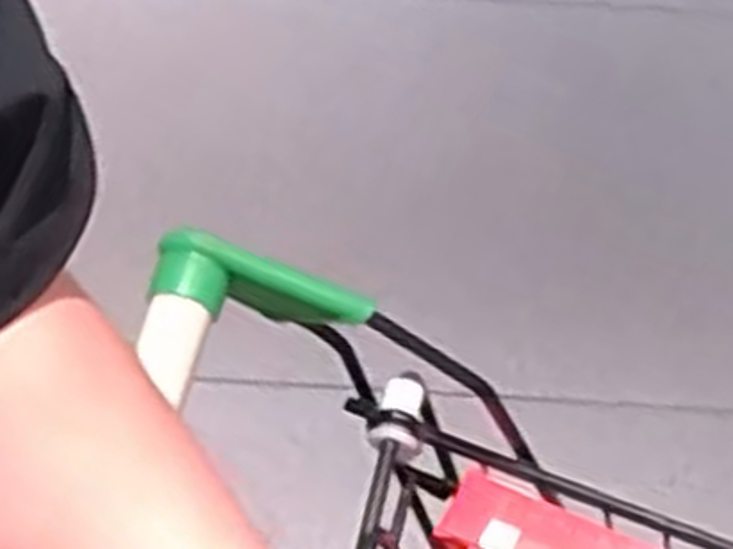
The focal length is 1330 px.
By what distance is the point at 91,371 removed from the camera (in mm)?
402

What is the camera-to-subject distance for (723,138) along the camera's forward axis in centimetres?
186.7

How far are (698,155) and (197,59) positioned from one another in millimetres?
710

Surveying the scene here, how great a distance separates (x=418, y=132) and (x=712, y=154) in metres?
0.415

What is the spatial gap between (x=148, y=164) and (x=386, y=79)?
1.153 feet

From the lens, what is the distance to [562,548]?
60.1 cm

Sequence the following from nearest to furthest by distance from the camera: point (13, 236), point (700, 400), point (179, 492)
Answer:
point (13, 236), point (179, 492), point (700, 400)

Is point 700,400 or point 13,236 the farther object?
point 700,400

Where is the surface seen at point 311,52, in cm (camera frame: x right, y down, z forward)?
(-7.4, -30.2, 185.4)

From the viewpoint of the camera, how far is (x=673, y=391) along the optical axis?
5.199ft

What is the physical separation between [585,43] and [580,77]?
4.8 centimetres

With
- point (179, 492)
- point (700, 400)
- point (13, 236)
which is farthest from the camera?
point (700, 400)

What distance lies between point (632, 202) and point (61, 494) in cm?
156.3

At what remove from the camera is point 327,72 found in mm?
1855

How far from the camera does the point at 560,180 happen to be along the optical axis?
188.9 centimetres

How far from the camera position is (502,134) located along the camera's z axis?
1.872 meters

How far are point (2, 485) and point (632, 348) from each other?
1.313 metres

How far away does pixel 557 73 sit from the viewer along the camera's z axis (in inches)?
73.40

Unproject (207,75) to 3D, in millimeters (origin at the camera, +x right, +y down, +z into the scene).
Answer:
(-217, -272, 1869)

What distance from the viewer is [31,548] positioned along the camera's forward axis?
394mm

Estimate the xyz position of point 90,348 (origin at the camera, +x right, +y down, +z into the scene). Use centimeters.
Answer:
(-8.3, 2.3, 40.4)
